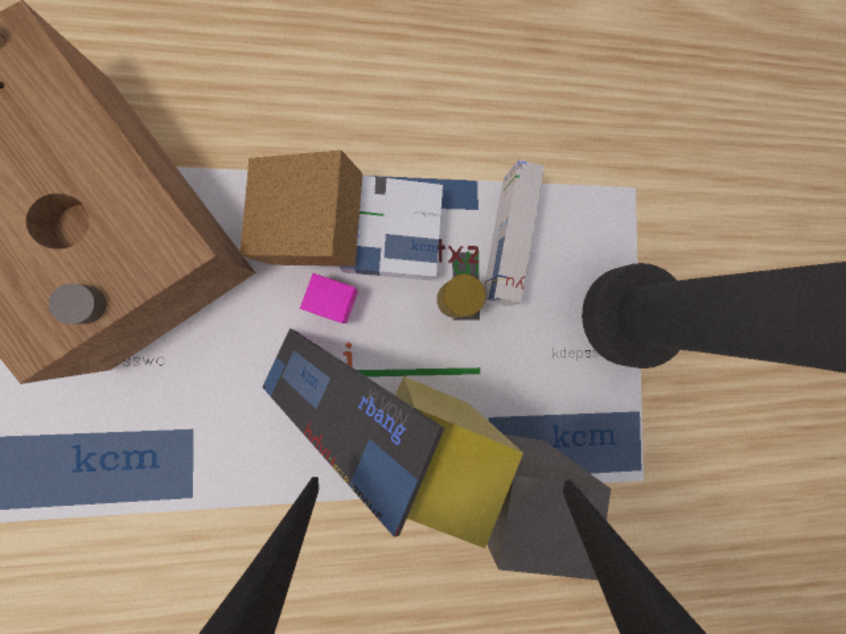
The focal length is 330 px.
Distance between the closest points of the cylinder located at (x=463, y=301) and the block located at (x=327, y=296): 65 mm
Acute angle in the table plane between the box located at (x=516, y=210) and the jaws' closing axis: 80 deg
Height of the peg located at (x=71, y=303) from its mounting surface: 8 mm
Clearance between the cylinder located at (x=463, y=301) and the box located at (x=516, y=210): 7 mm
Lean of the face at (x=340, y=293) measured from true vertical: 90 deg
